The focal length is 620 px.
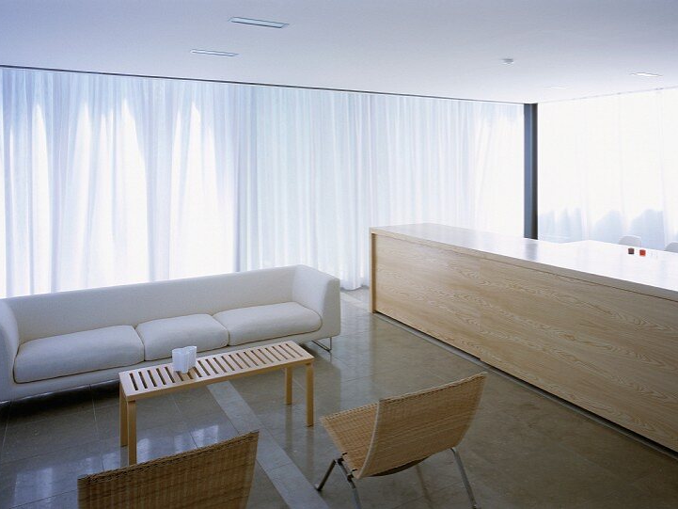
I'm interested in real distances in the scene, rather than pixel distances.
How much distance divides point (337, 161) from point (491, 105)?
8.63 ft

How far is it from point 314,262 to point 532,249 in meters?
3.53

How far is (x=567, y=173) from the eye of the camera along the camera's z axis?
28.1 ft

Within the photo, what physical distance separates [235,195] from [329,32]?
335 cm

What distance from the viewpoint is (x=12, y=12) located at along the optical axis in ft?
11.9

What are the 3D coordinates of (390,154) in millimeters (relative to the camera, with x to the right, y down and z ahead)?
(693, -1324, 8167)

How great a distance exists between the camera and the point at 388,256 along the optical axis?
20.5ft

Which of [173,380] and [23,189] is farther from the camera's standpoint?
[23,189]

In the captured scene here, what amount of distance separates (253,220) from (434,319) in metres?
2.71

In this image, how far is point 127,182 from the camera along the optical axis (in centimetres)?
651

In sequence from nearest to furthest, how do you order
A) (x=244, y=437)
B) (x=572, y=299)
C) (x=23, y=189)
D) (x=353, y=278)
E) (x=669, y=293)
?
(x=244, y=437) < (x=669, y=293) < (x=572, y=299) < (x=23, y=189) < (x=353, y=278)

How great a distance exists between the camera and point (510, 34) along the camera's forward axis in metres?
3.99

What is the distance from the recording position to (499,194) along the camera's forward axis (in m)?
9.01

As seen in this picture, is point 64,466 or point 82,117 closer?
point 64,466

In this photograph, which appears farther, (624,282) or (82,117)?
(82,117)

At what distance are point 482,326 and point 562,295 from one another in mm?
998

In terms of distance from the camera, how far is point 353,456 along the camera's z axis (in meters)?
2.73

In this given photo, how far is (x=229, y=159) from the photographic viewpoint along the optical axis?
7.04m

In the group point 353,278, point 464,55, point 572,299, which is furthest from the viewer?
point 353,278

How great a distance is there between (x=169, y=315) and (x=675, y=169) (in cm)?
578

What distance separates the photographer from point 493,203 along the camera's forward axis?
29.5 ft

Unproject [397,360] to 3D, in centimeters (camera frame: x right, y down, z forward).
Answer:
(48, 87, 505)

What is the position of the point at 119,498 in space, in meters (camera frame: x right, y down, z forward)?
(-0.70, 0.78, 2.03)
